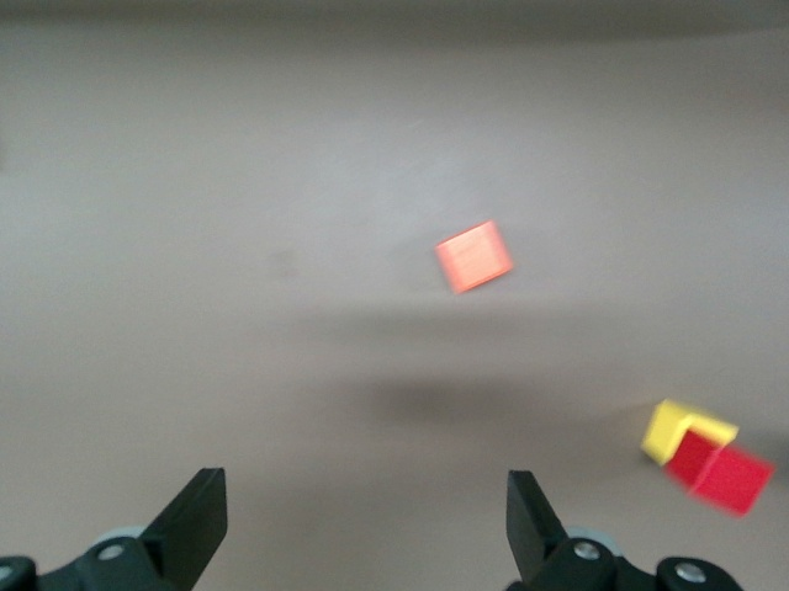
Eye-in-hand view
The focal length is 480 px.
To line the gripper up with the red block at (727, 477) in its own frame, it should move 0.28m right and 0.10m down.
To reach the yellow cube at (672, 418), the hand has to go right.
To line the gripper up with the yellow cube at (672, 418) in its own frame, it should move 0.28m right and 0.08m down.
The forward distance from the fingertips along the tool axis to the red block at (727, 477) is 0.22m.
